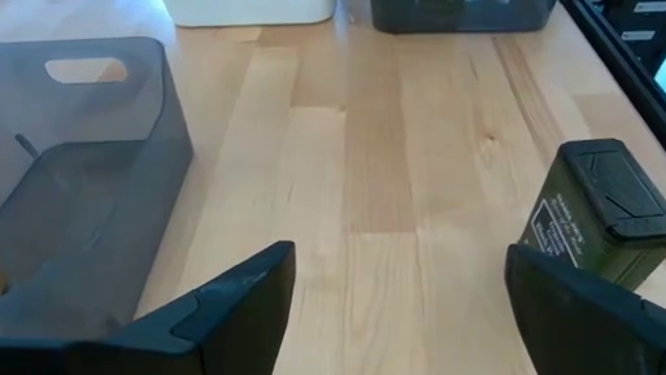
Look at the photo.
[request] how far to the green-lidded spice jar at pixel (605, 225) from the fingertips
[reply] 4.3 inches
